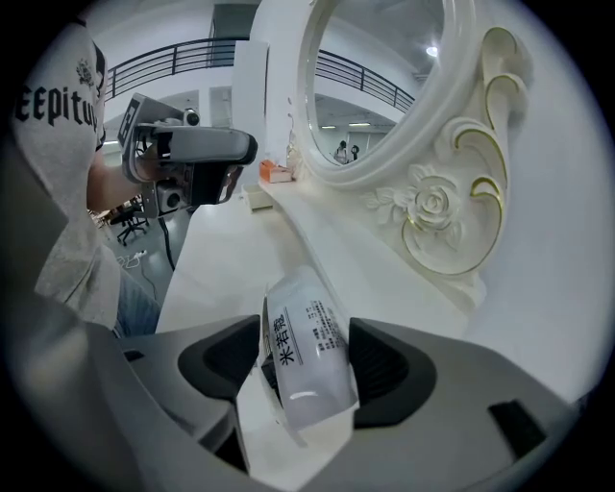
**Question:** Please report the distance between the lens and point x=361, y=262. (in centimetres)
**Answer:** 19.1

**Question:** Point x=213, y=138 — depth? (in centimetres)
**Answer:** 8.5

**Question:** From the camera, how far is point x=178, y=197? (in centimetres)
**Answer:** 13.5

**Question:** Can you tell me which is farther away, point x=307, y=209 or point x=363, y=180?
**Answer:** point x=307, y=209

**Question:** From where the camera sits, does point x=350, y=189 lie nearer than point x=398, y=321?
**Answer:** Nope.

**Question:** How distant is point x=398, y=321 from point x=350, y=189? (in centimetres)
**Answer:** 23.1

